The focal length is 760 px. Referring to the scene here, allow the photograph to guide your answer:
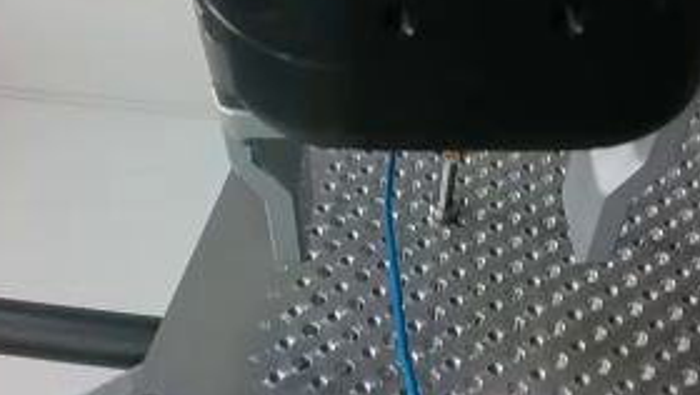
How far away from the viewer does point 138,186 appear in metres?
1.51

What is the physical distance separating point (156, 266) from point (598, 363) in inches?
43.08

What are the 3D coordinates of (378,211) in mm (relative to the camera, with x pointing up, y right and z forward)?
(-8, 17, 444)

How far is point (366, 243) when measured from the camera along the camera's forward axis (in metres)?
0.42

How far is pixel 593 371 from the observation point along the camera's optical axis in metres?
0.36

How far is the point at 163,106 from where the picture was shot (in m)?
1.66

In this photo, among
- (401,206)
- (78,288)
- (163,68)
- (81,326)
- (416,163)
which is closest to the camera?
(81,326)

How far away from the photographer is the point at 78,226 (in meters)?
1.42

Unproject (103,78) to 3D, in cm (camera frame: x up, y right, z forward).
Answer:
(25.2, -52.2, 164.2)

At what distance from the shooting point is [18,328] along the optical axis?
414 millimetres

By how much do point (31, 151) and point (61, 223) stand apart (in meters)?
0.24

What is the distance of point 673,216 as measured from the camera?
441 millimetres

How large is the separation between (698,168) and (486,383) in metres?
0.23

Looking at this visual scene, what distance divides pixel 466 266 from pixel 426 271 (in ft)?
0.07

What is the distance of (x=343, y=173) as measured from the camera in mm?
470

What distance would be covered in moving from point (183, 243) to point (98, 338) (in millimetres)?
1001

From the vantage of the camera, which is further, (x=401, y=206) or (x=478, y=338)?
(x=401, y=206)

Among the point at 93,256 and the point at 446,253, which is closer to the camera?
the point at 446,253

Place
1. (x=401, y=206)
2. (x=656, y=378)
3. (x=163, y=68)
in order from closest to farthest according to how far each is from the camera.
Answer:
(x=656, y=378) < (x=401, y=206) < (x=163, y=68)

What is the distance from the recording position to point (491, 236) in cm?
42.8

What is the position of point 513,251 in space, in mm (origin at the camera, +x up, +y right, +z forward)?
(-30, 91, 419)

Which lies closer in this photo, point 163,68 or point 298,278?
point 298,278

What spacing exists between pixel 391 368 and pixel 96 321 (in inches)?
6.52
